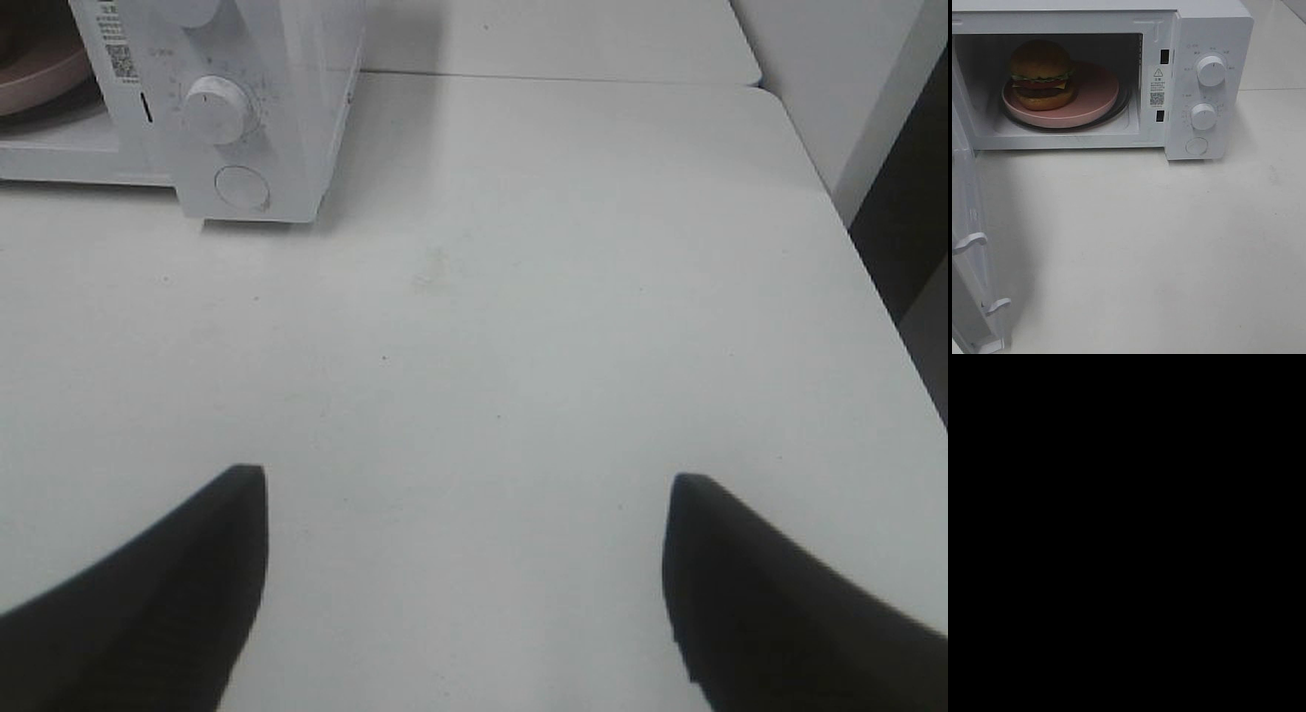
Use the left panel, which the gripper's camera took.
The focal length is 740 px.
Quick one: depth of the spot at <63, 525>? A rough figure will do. Roughly 38 cm
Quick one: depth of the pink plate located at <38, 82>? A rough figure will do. Roughly 52 cm
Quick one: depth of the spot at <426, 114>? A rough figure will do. Roughly 65 cm
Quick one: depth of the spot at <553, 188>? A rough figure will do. Roughly 58 cm
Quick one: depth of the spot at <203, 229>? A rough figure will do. Roughly 54 cm
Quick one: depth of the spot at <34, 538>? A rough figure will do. Roughly 38 cm
